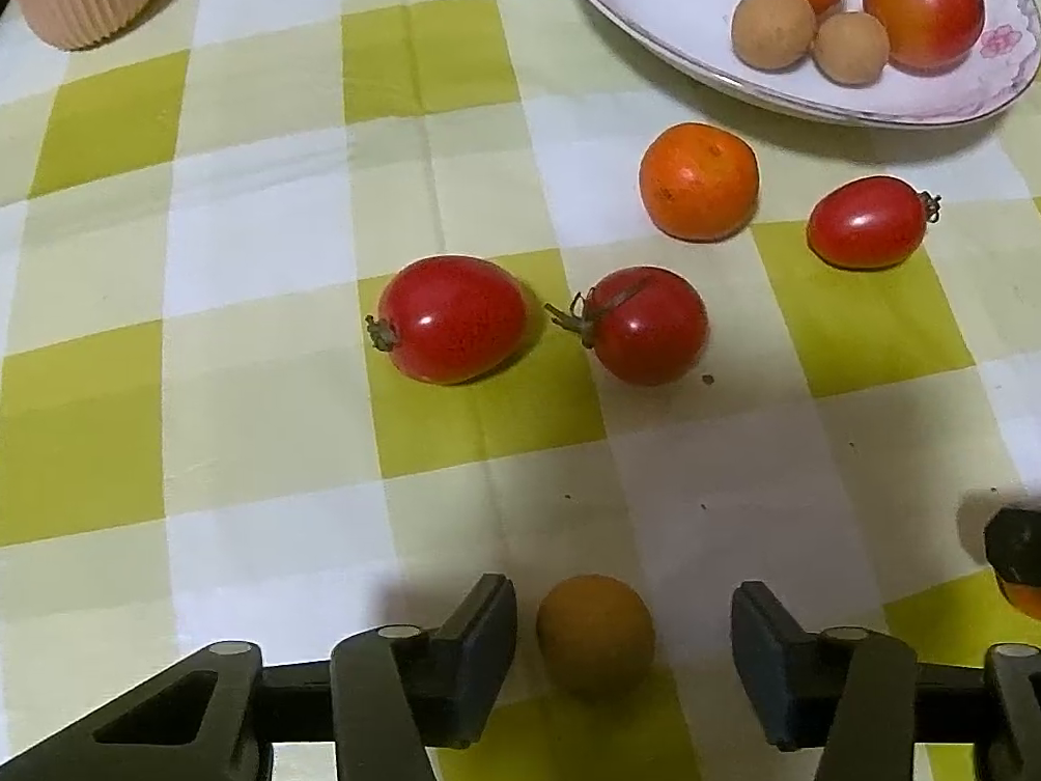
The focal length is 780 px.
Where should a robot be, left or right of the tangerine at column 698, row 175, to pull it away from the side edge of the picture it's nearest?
left
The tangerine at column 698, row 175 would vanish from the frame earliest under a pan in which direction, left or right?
left
